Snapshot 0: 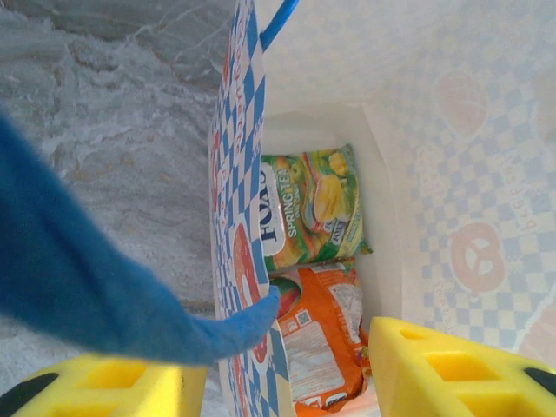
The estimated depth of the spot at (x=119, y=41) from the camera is 380 millimeters.
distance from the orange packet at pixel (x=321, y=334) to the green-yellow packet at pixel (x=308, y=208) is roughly 124 millimeters
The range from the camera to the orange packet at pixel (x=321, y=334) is 310 millimeters.
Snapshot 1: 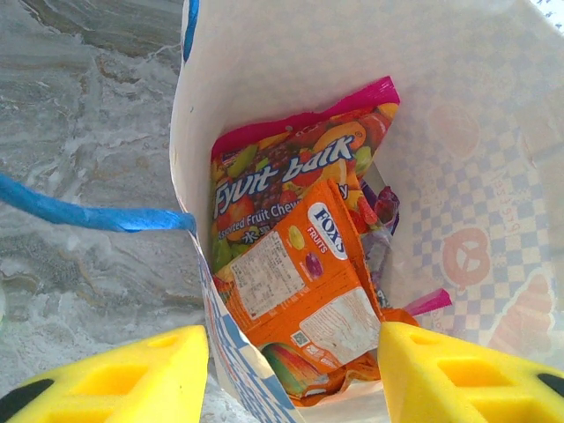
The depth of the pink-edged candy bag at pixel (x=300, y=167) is 282 millimeters.
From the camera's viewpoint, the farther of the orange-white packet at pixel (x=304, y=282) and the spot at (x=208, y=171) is the spot at (x=208, y=171).
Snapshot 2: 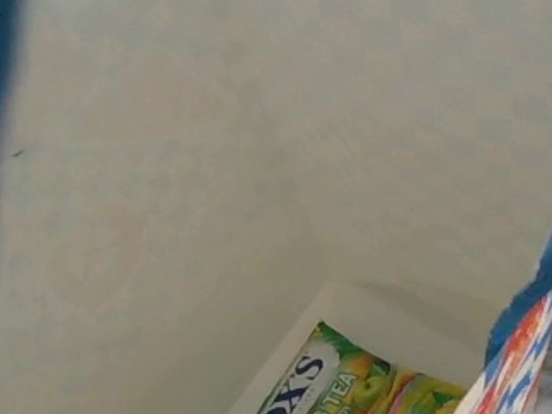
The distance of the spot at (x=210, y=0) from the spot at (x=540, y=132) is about 138 millimeters.
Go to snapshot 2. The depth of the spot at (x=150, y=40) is 270 millimeters.
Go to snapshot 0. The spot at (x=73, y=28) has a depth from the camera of 370 millimeters.
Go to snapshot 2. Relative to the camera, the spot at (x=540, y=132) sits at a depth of 216 millimeters.
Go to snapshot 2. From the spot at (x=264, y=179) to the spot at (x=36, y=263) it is 127 millimeters.
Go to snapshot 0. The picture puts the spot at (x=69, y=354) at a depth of 304 millimeters.
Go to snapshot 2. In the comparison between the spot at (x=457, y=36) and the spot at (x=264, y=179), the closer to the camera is the spot at (x=457, y=36).
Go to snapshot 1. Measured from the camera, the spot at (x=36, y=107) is 369 millimeters away.
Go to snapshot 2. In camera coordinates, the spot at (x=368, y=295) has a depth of 431 millimeters.
